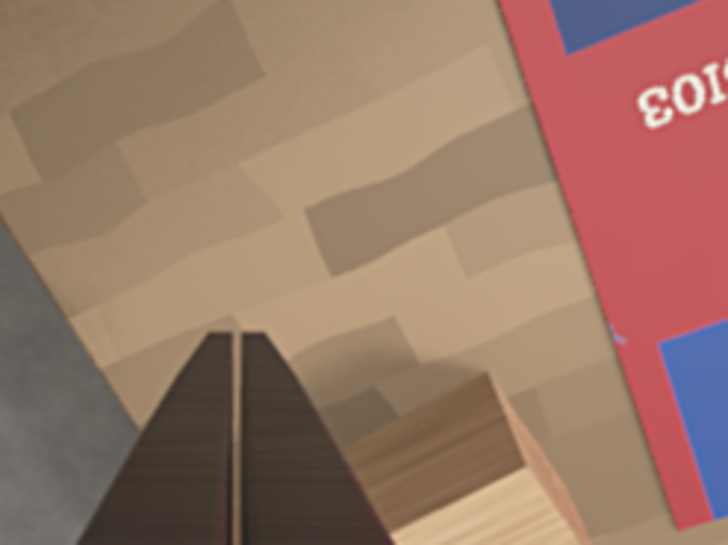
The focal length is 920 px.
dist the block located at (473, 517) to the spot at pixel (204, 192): 102 mm
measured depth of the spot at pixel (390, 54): 220 mm
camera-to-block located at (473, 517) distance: 229 mm
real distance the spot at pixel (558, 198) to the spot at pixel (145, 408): 125 mm
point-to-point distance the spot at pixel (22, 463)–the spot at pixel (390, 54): 1132 mm
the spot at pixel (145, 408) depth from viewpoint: 256 mm
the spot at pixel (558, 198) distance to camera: 241 mm
